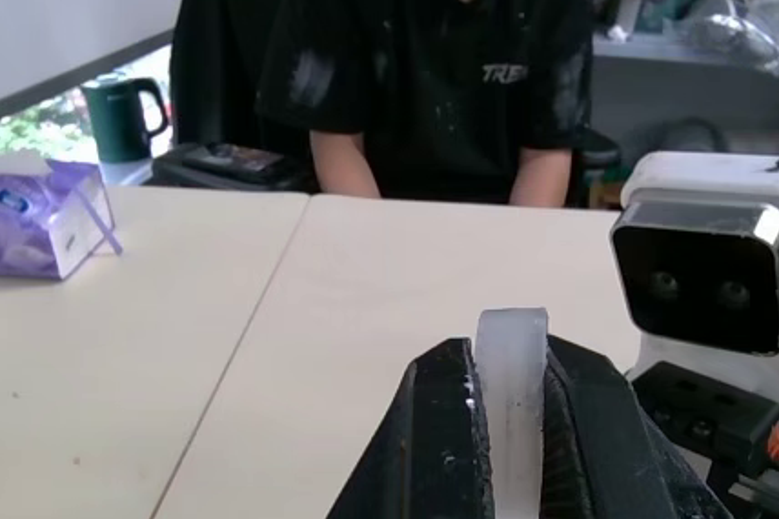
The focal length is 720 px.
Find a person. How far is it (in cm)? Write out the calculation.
Pixel: (439, 31)
Opposite edges: (274, 23), (592, 41)
Span in pixels = sqrt((592 - 274)**2 + (41 - 23)**2) = 319 px
True span ~ 40.3 cm
Distance = focal length * true span / span in pixels = 720 * 40.3 / 319 = 91.0 cm
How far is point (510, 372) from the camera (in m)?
0.089
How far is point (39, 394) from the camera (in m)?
0.424
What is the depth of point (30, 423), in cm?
40.2
